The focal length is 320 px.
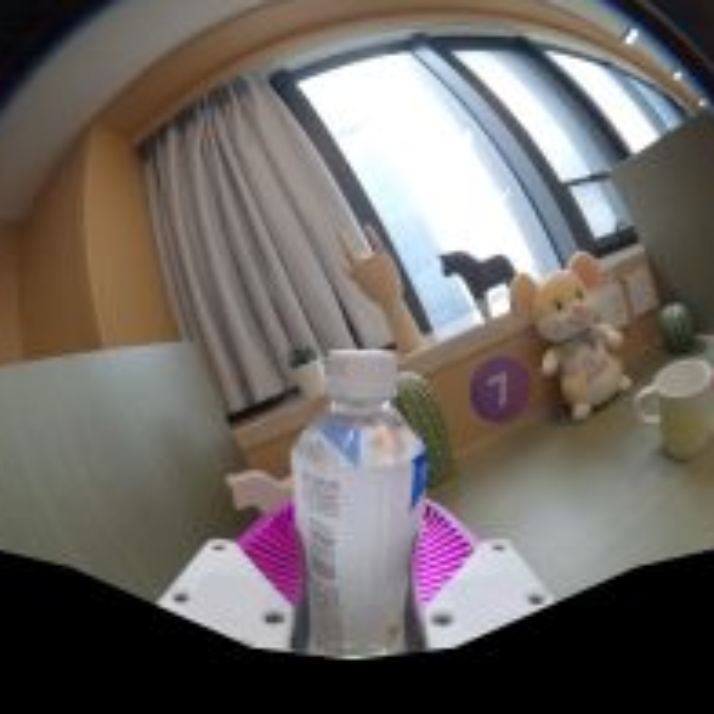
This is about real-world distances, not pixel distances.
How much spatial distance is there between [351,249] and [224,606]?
2.108 ft

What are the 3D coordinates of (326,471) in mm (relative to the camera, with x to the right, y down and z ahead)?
(-10, 37, 98)

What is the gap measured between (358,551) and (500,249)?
1268 millimetres

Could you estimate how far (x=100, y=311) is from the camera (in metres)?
0.617

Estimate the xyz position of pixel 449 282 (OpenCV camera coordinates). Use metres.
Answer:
(0.346, -0.281, 1.135)

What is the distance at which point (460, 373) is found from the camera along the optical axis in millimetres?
527

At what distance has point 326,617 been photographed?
104 mm

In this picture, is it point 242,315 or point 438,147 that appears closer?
point 242,315

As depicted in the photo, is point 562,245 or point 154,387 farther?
point 562,245

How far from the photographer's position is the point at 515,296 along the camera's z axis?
0.451m

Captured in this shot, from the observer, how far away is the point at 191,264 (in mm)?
832

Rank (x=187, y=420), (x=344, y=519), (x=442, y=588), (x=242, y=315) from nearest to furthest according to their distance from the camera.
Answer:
1. (x=442, y=588)
2. (x=344, y=519)
3. (x=187, y=420)
4. (x=242, y=315)

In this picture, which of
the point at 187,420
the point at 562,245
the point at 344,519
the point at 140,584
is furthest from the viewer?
the point at 562,245

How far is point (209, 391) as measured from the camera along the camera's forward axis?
0.564m

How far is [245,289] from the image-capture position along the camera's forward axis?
848mm

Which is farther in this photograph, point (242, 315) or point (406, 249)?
point (406, 249)

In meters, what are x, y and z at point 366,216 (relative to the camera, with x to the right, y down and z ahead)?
(0.032, -0.478, 1.012)

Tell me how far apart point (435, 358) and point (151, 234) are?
42.94 inches

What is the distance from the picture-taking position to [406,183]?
1116 millimetres

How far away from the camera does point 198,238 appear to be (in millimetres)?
852

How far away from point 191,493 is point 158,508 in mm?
77

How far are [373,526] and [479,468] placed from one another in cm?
42.4

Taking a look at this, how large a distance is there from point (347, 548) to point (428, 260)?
115.2 centimetres
